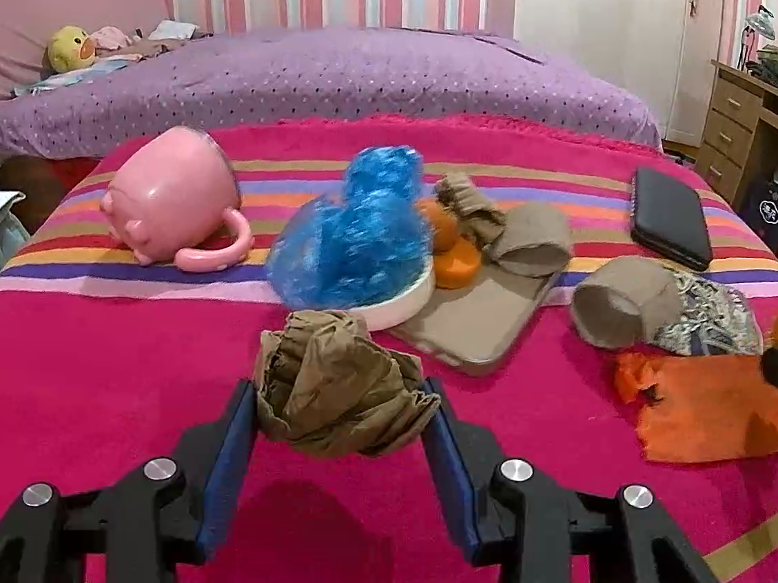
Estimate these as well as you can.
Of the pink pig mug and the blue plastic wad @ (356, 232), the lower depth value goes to the blue plastic wad.
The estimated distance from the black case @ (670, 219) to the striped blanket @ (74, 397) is 44.1 cm.
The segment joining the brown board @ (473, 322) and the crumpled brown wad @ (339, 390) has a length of 13.4 cm.
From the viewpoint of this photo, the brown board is 21.5 cm away.
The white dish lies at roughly 19.6 cm from the camera.
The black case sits 27.9 cm from the camera.
